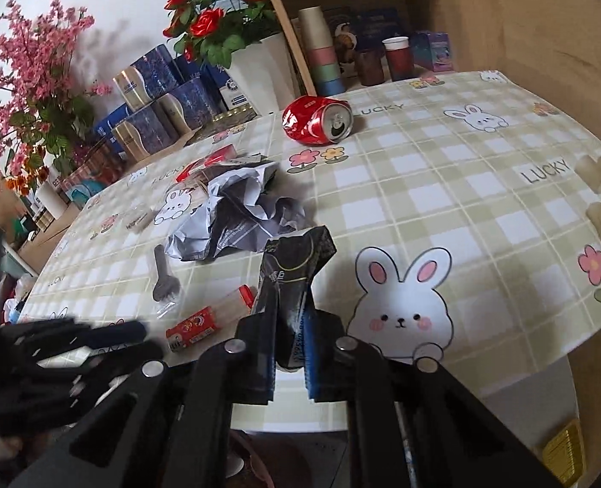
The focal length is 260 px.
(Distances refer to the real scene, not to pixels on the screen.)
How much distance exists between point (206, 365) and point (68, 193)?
1032 mm

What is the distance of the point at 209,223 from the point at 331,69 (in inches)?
19.74

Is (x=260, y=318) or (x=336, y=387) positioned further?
(x=260, y=318)

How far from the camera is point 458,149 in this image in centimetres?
25.2

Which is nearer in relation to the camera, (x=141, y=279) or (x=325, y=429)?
(x=325, y=429)

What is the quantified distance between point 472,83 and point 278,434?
0.619 metres

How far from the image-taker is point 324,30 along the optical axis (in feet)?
1.446

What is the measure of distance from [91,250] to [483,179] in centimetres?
60.5

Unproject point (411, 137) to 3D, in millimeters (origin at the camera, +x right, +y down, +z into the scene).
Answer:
(143, -134, 295)

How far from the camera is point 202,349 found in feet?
0.606

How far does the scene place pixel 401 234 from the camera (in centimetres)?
20.2

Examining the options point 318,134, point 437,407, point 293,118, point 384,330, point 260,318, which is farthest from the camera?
point 293,118

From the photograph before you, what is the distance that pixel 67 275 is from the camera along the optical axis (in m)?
0.356

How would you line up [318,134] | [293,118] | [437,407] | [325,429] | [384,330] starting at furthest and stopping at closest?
[293,118] > [318,134] > [384,330] > [325,429] > [437,407]

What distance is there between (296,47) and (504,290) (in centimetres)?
55.1

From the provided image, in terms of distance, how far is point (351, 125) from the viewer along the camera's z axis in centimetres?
32.9

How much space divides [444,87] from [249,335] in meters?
0.534

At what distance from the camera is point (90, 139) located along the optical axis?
2.573 feet

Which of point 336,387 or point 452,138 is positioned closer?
point 336,387

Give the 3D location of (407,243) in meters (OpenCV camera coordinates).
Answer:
(0.085, 0.000, 0.195)

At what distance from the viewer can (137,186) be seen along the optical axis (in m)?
0.504

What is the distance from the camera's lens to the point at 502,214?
0.583ft

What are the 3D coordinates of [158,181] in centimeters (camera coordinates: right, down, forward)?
(-28.8, -12.6, 46.9)
